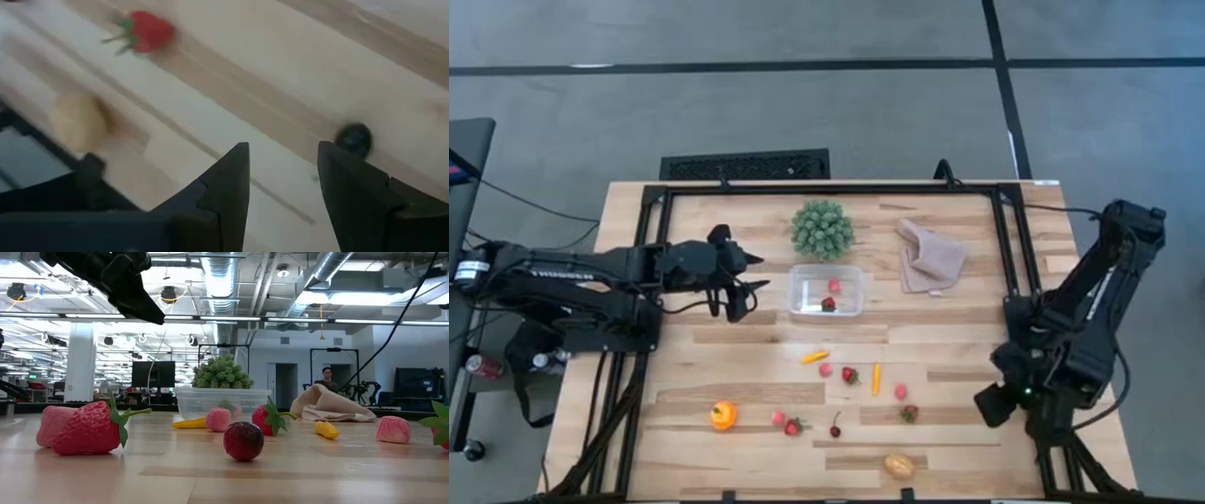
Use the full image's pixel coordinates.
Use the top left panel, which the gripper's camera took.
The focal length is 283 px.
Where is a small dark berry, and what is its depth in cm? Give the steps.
Position in the image: (354, 137)
Endpoints: (340, 130), (371, 146)
Size in pixels = √((371 − 340)² + (146 − 130)²) = 35 px
Actual size ≈ 2.1 cm
Depth = focal length × actual size ÷ size in pixels = 283 × 2.1 ÷ 35 = 17.0 cm
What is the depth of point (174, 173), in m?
0.254
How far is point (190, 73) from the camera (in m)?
0.228
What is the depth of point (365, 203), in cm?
6.9
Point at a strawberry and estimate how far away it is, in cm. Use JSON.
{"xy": [146, 31], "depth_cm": 20.7}
